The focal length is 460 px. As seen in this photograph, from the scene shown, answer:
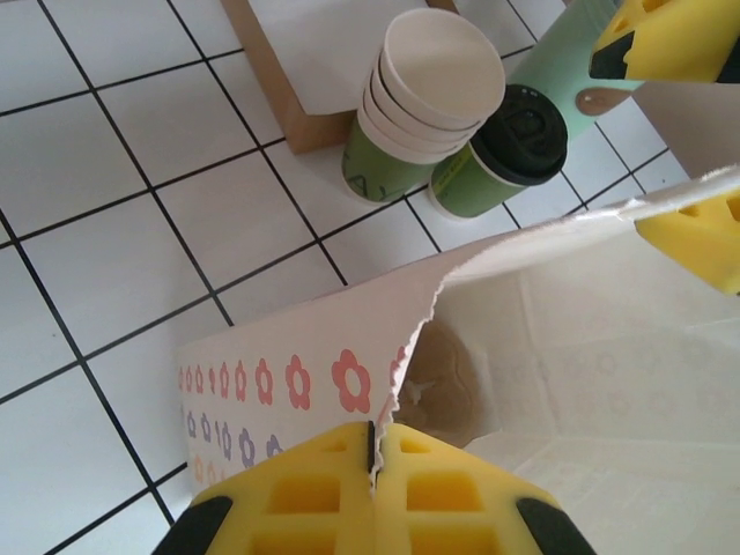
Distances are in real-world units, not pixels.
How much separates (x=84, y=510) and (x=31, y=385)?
0.090m

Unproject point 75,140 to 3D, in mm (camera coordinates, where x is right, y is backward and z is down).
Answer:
(-232, -359, -111)

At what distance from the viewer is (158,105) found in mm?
390

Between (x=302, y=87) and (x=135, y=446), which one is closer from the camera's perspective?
(x=135, y=446)

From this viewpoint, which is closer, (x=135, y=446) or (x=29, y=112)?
(x=135, y=446)

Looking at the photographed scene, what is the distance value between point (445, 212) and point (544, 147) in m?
0.115

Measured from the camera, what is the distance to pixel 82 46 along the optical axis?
38.4cm

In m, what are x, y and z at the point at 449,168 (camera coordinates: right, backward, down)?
(0.071, -0.398, -0.097)

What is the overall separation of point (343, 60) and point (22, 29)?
0.267 meters

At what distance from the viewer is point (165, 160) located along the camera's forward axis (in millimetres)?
378

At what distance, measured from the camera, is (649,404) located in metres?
0.222

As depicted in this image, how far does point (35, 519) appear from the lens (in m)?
0.283

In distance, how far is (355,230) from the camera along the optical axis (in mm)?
415

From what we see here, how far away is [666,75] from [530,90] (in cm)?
18.2

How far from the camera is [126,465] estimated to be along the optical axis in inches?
12.09

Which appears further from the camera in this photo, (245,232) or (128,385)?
(245,232)

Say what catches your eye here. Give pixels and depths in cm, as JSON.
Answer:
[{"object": "brown-edged tray", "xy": [301, 69], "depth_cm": 41.3}, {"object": "takeout coffee", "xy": [503, 145], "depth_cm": 34.5}, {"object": "tall mint-green cup", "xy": [561, 64], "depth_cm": 43.8}]

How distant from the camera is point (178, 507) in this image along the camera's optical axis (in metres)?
0.309
